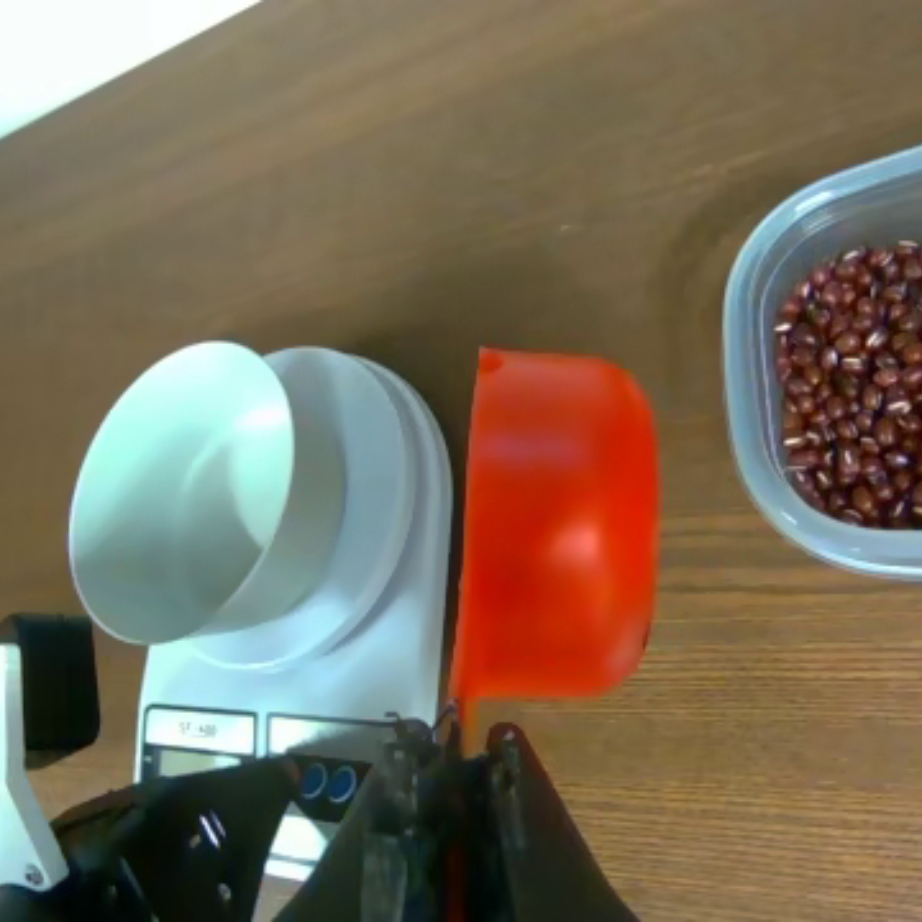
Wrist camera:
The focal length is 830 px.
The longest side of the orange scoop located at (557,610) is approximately four centimetres.
